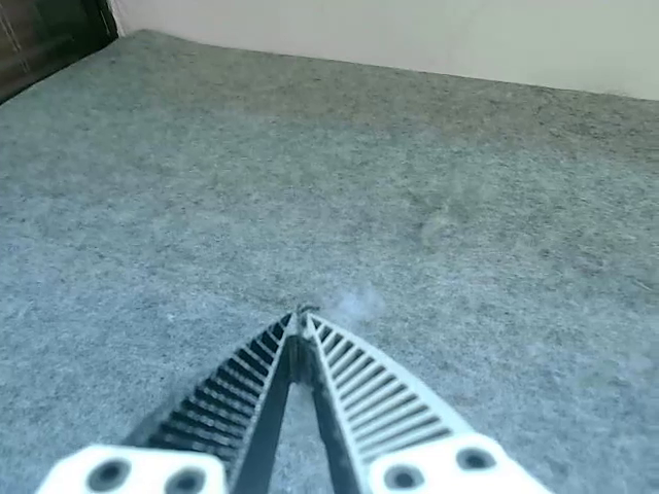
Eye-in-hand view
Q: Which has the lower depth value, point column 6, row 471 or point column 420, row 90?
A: point column 6, row 471
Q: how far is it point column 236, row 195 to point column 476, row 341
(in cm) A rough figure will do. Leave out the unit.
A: 19
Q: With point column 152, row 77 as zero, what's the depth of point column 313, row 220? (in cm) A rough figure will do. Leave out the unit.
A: -16
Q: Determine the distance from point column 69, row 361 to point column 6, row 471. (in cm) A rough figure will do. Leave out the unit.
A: 6
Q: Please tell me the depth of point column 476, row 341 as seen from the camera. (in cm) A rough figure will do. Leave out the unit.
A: 23
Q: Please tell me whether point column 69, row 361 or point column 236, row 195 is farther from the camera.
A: point column 236, row 195
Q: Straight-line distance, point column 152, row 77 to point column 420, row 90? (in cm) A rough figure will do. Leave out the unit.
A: 26
